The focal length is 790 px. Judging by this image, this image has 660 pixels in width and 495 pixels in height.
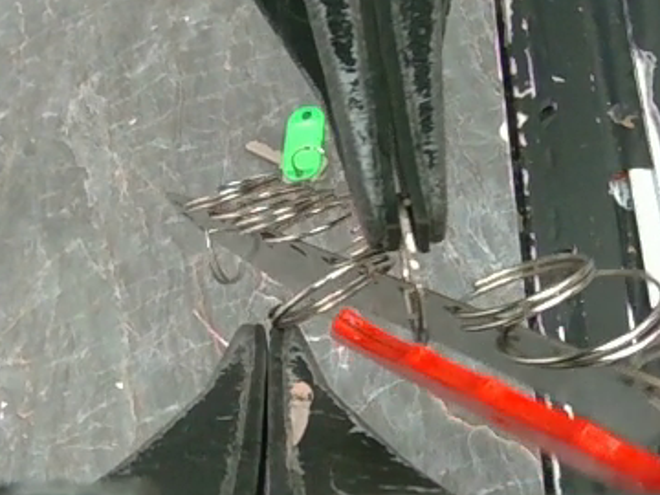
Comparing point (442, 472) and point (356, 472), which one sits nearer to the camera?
point (356, 472)

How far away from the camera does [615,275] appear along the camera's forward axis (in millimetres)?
365

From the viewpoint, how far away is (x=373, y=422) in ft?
1.224

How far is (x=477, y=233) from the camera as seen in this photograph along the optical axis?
39.6cm

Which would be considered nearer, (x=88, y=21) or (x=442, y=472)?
(x=442, y=472)

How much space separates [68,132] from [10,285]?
106mm

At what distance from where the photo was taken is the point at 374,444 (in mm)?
92

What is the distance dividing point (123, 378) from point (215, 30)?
0.745 feet

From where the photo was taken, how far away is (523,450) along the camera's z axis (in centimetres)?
35.0

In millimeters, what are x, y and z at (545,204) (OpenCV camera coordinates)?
(104, -21, 392)

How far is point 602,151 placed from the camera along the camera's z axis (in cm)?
39.4

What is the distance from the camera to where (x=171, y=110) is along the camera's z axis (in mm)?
485

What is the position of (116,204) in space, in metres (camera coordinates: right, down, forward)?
(-0.128, -0.026, 0.468)

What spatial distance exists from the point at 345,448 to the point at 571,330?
0.294m

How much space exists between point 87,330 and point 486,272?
22.1 cm

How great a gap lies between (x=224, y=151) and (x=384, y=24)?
35.9 centimetres

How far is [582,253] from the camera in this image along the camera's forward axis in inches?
14.85

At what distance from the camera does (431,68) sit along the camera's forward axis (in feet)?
0.366

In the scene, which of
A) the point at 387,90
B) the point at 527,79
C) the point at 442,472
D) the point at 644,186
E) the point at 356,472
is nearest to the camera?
the point at 356,472

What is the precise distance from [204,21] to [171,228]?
14.8cm

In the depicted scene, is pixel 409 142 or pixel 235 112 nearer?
pixel 409 142

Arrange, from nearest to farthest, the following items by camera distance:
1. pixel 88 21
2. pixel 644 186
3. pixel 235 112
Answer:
pixel 644 186
pixel 235 112
pixel 88 21

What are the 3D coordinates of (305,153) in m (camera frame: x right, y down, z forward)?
(-0.014, -0.052, 0.438)
